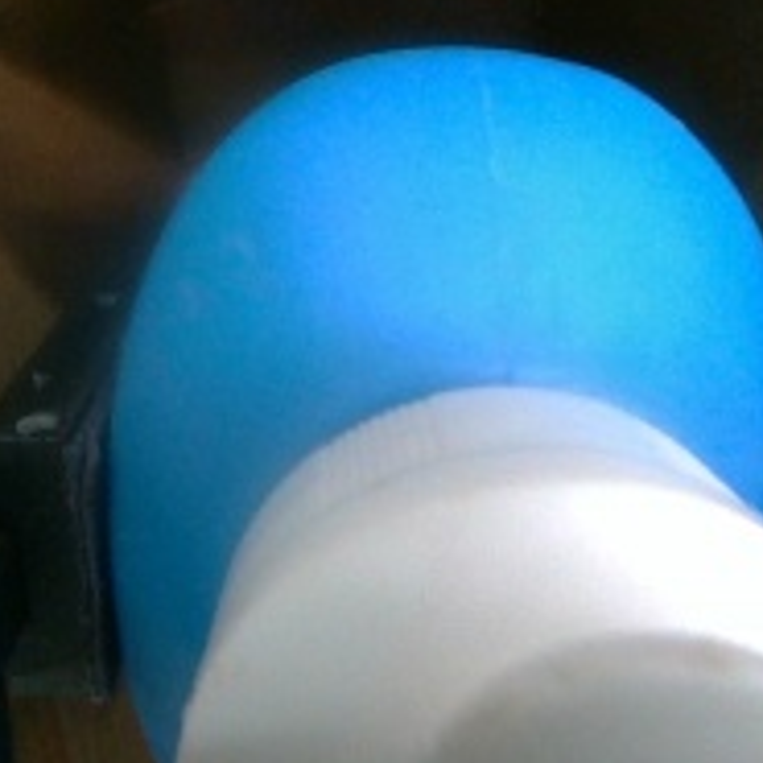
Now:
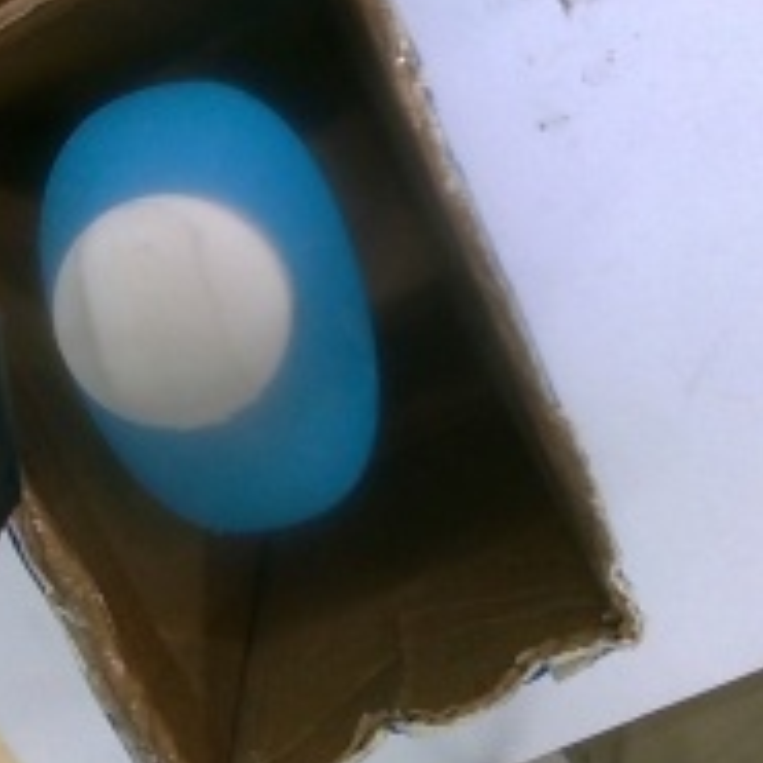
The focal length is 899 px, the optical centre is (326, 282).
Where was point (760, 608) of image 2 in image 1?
out of view
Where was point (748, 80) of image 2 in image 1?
out of view
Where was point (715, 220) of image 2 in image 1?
out of view
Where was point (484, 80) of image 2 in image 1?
hidden
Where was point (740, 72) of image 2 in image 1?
out of view
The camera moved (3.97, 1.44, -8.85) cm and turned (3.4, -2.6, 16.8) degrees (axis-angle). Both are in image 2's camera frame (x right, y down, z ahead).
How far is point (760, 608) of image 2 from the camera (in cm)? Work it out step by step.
Match in image 1: out of view, so can't triangulate
Depth by eye ≈ 33.3 cm
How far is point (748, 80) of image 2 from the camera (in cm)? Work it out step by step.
Match in image 1: out of view, so can't triangulate
Depth by eye ≈ 30.7 cm
